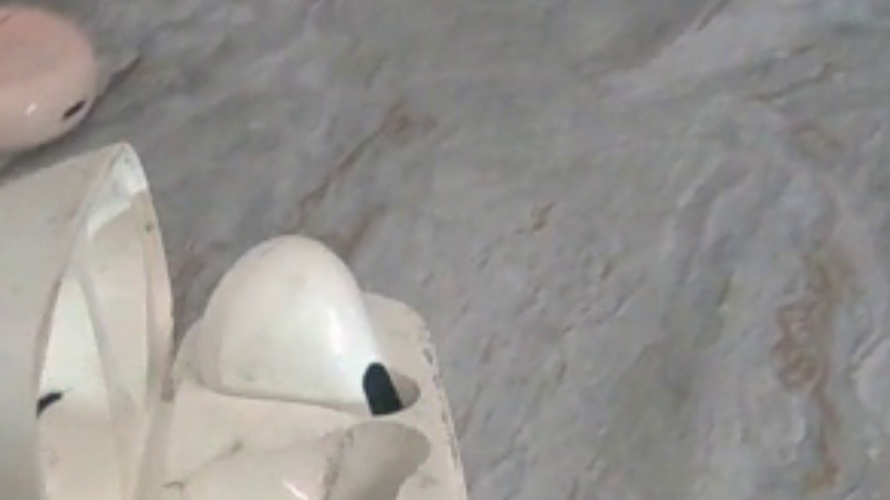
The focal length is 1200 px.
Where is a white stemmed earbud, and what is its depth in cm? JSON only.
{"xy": [288, 333], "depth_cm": 8.5}
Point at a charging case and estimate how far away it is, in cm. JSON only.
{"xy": [56, 467], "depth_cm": 6.8}
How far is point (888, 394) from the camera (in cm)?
26.0
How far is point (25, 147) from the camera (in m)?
0.309
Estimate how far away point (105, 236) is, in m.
0.088
